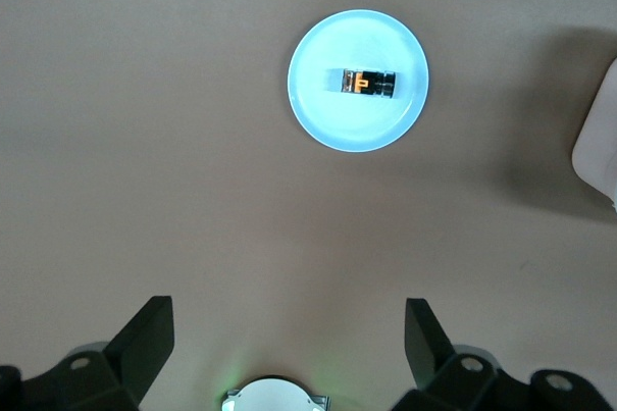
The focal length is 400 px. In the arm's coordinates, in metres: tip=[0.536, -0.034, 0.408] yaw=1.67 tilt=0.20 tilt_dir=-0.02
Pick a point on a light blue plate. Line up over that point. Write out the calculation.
Light blue plate: at (355, 39)
Going straight down, the gripper lands at: (313, 133)
Gap right in the picture: about 0.058 m
Gap up in the picture: about 0.124 m
Picture right, in the arm's axes = (cos(yaw), sin(yaw)) = (cos(1.67), sin(1.67)) = (-0.099, 0.995)
Picture up, in the arm's axes = (-sin(yaw), cos(yaw)) = (-0.995, -0.099)
Move = gap right * picture right + gap up * picture up = 0.058 * (-0.099, 0.995) + 0.124 * (-0.995, -0.099) = (-0.129, 0.045) m
Goal = tip + move = (0.536, -0.034) + (-0.129, 0.045) = (0.407, 0.011) m
Distance to move = sqrt((-0.129)^2 + 0.045^2) = 0.137 m
Lined up already (within 0.02 m)? 0.137 >= 0.02, so no
